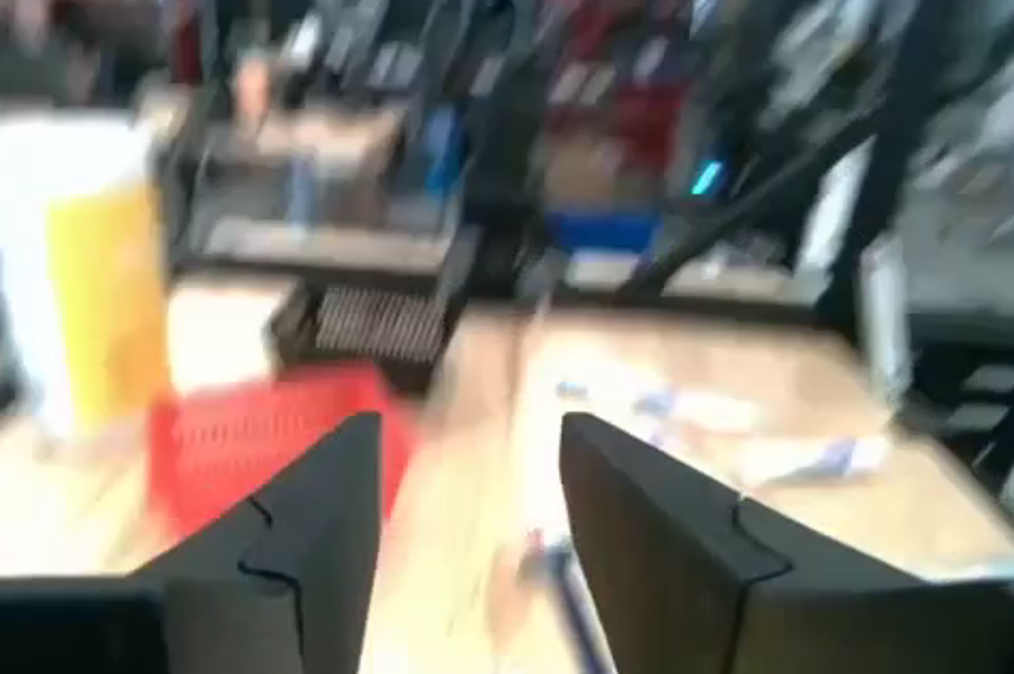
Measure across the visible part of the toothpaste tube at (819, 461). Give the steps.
True size: about 10.6 cm
Opposite edges: (739, 465), (884, 458)
Size in pixels = sqrt((884 - 739)^2 + (465 - 458)^2) = 145 px
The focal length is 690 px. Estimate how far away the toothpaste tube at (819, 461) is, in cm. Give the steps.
Distance from the camera = focal length * true size / size in pixels = 690 * 10.6 / 145 = 50.4 cm
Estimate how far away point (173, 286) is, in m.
0.792
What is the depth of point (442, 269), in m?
0.792
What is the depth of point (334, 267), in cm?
81.9
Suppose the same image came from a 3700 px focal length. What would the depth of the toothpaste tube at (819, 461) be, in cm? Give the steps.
Distance from the camera = focal length * true size / size in pixels = 3700 * 10.6 / 145 = 270.5 cm
